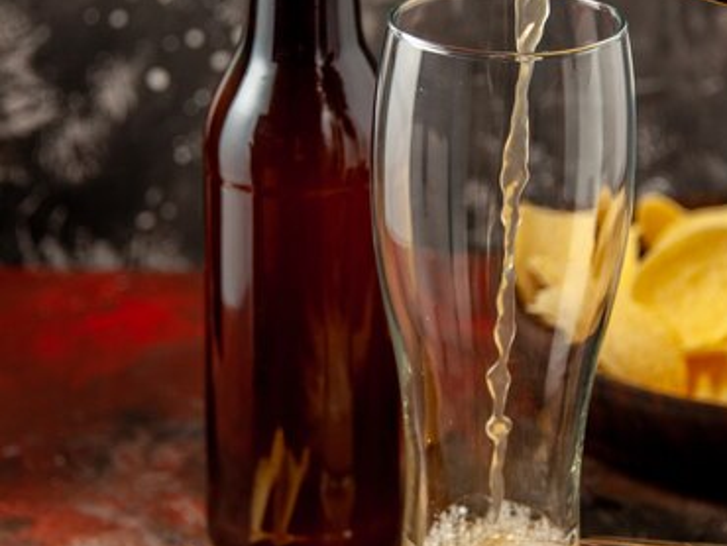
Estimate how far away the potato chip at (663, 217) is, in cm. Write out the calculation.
Endpoints: (642, 247), (684, 208)
Actual span ≈ 2.4 cm
Span in the image = √((684 - 642)² + (247 - 208)²) = 57 px
Focal length ≈ 2920 px
Distance = focal length × actual span / span in the image = 2920 × 2.4 / 57 = 122.9 cm
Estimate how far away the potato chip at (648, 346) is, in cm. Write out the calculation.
Endpoints: (601, 346), (687, 372)
Actual span ≈ 3.4 cm
Span in the image = √((687 - 601)² + (372 - 346)²) = 90 px
Distance = focal length × actual span / span in the image = 2920 × 3.4 / 90 = 110.3 cm
